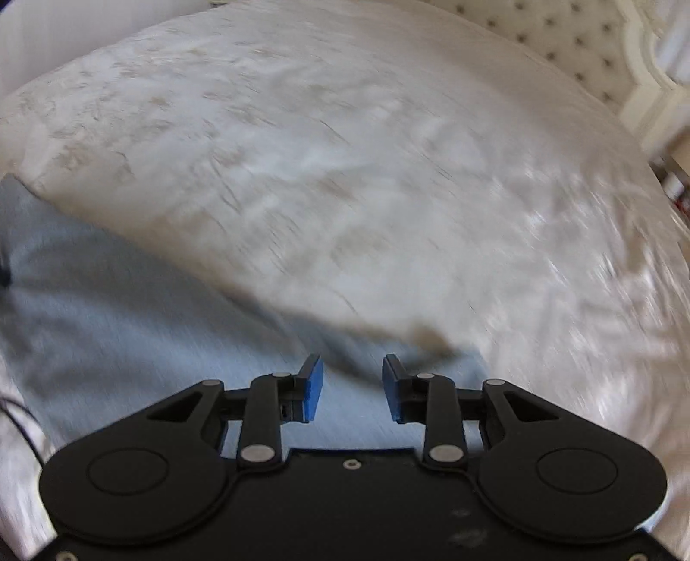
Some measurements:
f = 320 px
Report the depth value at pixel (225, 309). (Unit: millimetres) around 218 mm
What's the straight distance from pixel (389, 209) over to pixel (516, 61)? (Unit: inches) around 42.1 in
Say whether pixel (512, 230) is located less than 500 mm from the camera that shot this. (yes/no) yes
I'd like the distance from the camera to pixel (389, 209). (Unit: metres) around 0.308 m
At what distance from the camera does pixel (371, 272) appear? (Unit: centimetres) around 26.1 cm
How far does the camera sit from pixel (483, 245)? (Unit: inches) around 12.1 in
